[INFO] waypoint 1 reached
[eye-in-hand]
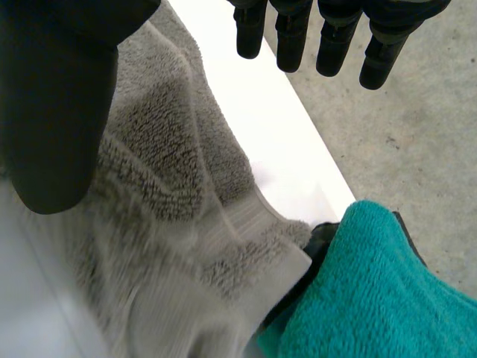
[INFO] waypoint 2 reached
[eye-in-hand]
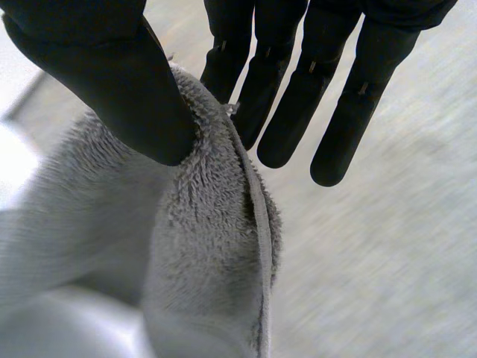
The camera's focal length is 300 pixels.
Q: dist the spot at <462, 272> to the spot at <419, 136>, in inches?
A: 9.0
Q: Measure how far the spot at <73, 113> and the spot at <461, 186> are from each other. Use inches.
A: 34.1
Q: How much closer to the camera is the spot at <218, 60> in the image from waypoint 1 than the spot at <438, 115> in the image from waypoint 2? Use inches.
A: 6.2
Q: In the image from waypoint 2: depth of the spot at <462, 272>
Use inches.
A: 18.0
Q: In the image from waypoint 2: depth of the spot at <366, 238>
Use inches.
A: 20.0
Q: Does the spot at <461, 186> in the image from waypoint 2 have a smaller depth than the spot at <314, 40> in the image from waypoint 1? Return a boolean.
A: True
